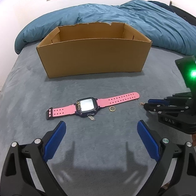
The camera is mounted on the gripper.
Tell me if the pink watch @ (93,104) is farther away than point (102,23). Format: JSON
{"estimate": false}
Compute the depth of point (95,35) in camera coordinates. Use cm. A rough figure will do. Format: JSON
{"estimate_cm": 36}
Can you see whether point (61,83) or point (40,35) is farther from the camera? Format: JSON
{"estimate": "point (40,35)"}
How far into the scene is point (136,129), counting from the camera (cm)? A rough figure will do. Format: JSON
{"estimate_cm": 18}
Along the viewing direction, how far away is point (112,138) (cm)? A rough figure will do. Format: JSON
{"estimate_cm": 17}
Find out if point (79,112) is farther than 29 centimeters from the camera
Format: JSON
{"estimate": false}
